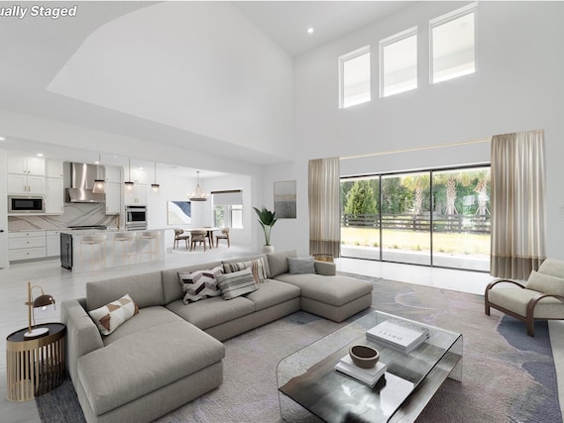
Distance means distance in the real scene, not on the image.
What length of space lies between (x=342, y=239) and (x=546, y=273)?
440 cm

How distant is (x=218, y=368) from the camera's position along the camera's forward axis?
2056 millimetres

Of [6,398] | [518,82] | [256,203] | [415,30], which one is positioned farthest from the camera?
[256,203]

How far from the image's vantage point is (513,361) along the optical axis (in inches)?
97.4

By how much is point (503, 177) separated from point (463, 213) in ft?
4.37

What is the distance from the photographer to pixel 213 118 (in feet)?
17.3

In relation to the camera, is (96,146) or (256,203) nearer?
(96,146)

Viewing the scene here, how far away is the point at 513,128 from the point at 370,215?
3.29 m

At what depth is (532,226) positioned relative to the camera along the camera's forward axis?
4.49m

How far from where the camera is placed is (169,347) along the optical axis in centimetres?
192

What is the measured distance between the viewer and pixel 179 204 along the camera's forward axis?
454 inches

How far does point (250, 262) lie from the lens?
362 centimetres

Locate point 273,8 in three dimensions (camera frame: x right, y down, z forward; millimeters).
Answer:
(-202, -4472, 5814)

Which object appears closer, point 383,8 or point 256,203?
point 383,8

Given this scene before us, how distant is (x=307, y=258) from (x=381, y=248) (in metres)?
3.23

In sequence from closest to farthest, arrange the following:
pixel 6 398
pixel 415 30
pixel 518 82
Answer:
pixel 6 398 → pixel 518 82 → pixel 415 30

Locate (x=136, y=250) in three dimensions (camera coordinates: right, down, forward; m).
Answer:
(-3.91, 1.04, 7.02)

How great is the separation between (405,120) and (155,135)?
202 inches

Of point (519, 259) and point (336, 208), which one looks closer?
point (519, 259)

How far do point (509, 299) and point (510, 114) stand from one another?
10.9 ft

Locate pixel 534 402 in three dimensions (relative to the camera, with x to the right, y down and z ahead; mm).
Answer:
(1842, 1395, 1954)

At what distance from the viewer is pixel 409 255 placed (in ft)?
21.5

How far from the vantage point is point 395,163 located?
234 inches
